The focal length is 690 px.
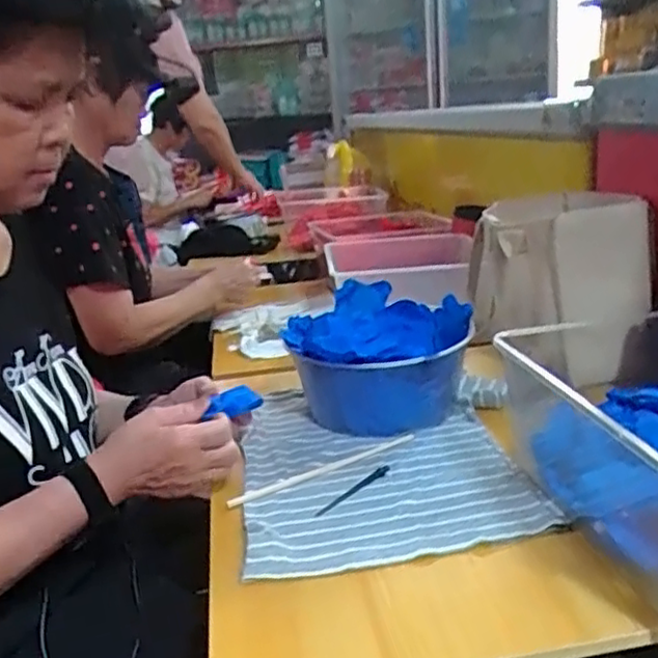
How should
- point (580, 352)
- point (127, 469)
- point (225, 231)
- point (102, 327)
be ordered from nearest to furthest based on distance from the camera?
point (127, 469) → point (580, 352) → point (102, 327) → point (225, 231)

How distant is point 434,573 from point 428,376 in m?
0.29

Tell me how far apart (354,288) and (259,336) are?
480 mm

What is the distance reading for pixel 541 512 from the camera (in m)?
0.66

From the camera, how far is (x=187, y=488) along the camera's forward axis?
67.2cm

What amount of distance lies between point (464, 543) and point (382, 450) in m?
0.18

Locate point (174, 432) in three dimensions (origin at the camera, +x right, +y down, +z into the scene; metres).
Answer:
(-0.146, 0.098, 0.657)

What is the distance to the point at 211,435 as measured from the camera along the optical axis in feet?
2.21

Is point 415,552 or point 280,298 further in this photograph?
point 280,298

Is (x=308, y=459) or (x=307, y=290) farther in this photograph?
(x=307, y=290)

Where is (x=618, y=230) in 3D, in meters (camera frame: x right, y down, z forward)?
(0.422, -0.143, 1.010)

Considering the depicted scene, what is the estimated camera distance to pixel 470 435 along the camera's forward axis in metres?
0.82

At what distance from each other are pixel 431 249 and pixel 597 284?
773 millimetres

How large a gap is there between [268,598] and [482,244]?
2.434 feet

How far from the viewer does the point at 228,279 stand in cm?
154.6

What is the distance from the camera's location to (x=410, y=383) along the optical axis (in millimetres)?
844

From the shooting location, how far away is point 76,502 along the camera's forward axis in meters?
0.63

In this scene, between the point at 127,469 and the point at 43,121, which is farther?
the point at 43,121

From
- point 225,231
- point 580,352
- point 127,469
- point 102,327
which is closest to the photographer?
point 127,469

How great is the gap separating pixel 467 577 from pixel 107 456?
0.35 meters

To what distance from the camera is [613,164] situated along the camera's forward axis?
143.4 cm

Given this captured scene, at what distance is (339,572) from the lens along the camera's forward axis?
1.926ft

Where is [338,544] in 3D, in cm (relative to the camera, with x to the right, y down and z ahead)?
(0.9, 19.5, 62.7)
